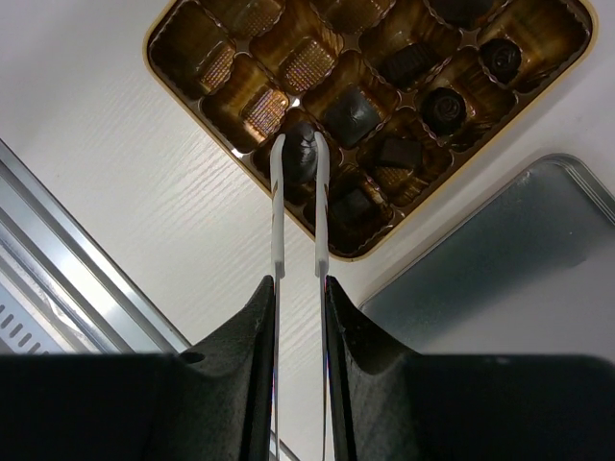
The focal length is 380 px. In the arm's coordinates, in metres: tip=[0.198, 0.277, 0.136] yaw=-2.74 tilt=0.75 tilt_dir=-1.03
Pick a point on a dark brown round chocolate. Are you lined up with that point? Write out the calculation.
Dark brown round chocolate: pixel (501, 55)
Where the gripper would land if lowered vertically: (325, 238)
Offset right in the picture ≈ 0.104 m
Offset up in the picture ≈ 0.112 m
Picture right, in the arm's axes = (cos(yaw), sin(yaw)) = (cos(-2.74), sin(-2.74)) = (-0.920, -0.391)
Picture up, in the arm's axes = (-sin(yaw), cos(yaw)) = (0.391, -0.920)
Move = offset right × picture right + offset up × picture up = 0.104 × (-0.920, -0.391) + 0.112 × (0.391, -0.920) = (-0.052, -0.144) m
Target = tip + move = (0.198, 0.277) + (-0.052, -0.144) = (0.146, 0.133) m
Distance to move = √((-0.052)² + (-0.144)²) = 0.153 m
Lined up (within 0.02 m)? 0.153 ≥ 0.02, so no
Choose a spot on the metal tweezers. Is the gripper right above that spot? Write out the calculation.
Metal tweezers: pixel (321, 144)
Where the gripper would land if lowered vertically: (325, 238)
Offset right in the picture ≈ 0.003 m
Offset up in the picture ≈ 0.059 m
Picture right, in the arm's axes = (cos(yaw), sin(yaw)) = (cos(-2.74), sin(-2.74)) = (-0.920, -0.391)
Picture up, in the arm's axes = (-sin(yaw), cos(yaw)) = (0.391, -0.920)
Move = offset right × picture right + offset up × picture up = 0.003 × (-0.920, -0.391) + 0.059 × (0.391, -0.920) = (0.020, -0.055) m
Target = tip + move = (0.198, 0.277) + (0.020, -0.055) = (0.218, 0.222) m
Distance to move = √(0.020² + (-0.055)²) = 0.059 m
Lined up (within 0.02 m)? 0.059 ≥ 0.02, so no
